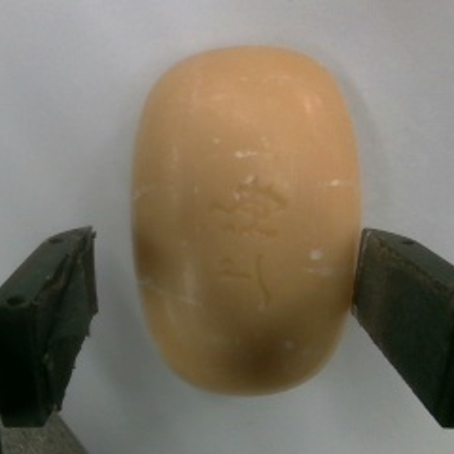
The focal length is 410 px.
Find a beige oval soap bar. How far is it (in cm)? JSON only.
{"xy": [246, 190], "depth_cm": 9.5}
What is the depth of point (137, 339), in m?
0.13
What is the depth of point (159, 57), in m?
0.11
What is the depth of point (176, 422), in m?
0.14
